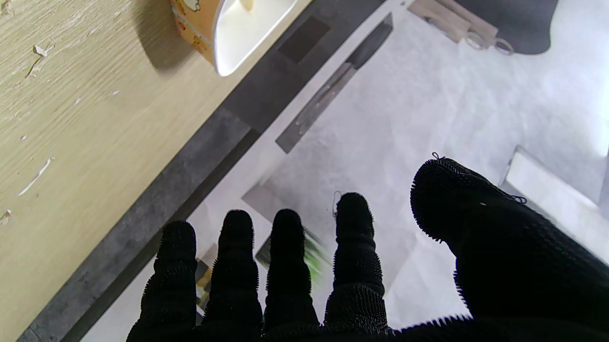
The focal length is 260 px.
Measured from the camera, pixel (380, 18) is 60 centimeters away.
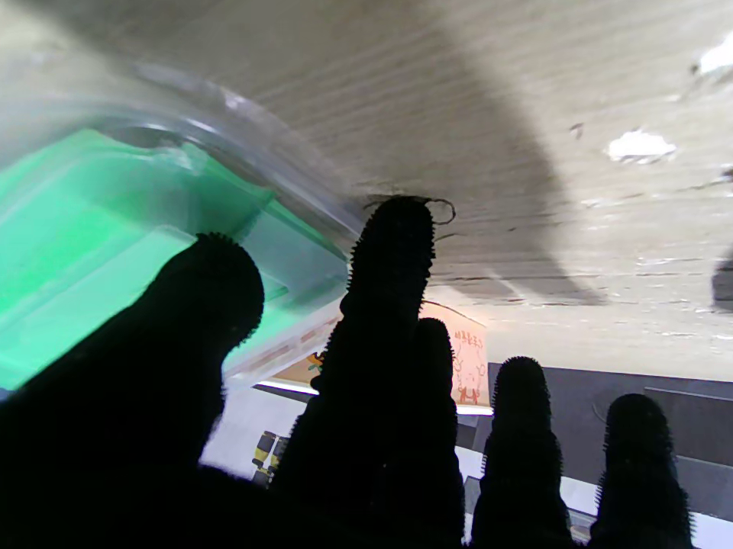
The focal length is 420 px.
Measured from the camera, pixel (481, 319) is 24 centimeters away.
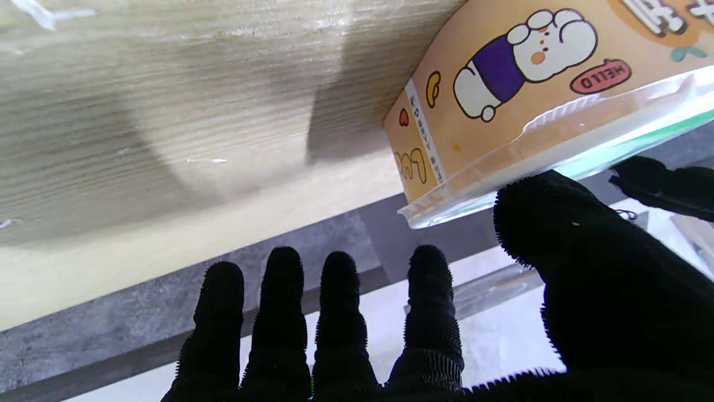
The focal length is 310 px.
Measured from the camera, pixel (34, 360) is 28 centimeters away.
